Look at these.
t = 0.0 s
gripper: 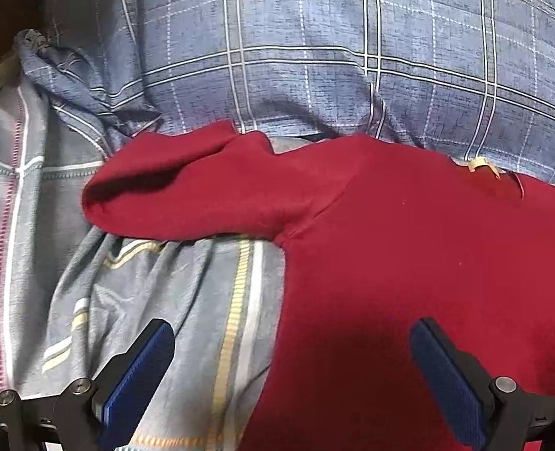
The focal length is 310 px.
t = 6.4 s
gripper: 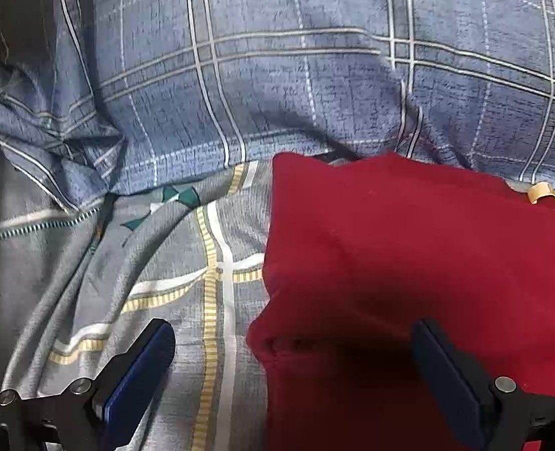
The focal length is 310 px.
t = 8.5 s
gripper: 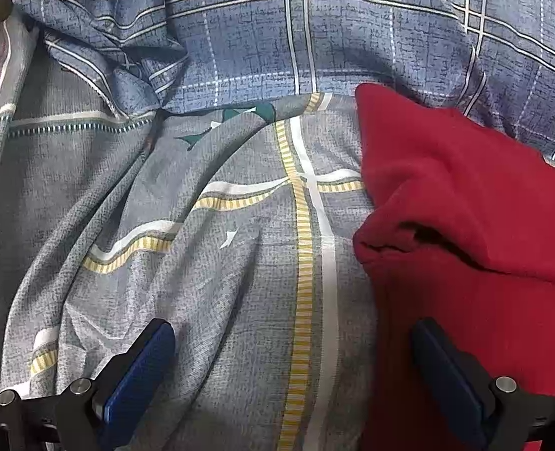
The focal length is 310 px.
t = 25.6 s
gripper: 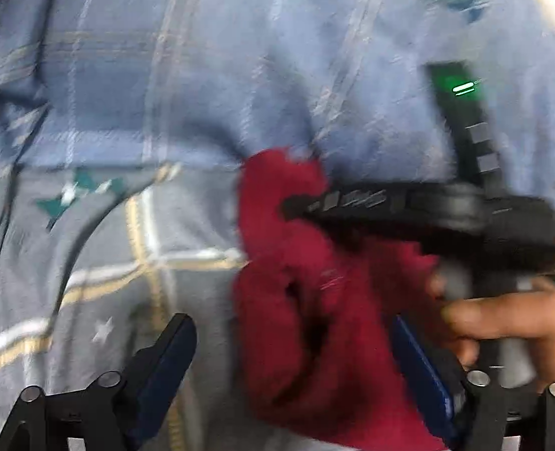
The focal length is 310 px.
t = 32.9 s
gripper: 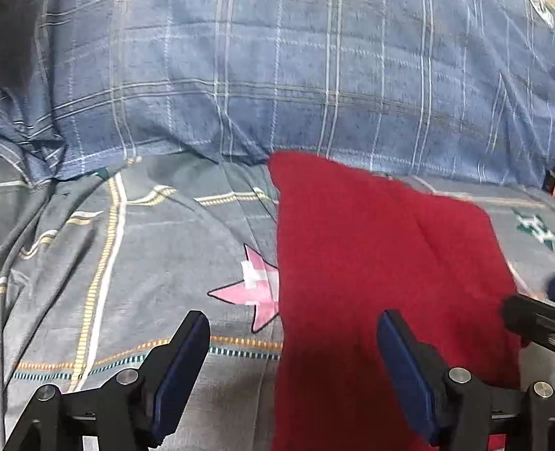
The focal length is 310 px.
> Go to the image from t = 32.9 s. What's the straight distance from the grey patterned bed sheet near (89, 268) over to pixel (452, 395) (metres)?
Approximately 0.297m.
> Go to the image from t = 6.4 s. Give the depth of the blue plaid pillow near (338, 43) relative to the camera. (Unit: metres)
Approximately 0.196m.
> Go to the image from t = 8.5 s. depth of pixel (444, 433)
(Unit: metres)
Approximately 0.085m.
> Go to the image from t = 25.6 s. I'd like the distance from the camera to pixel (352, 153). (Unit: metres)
Approximately 0.283m.
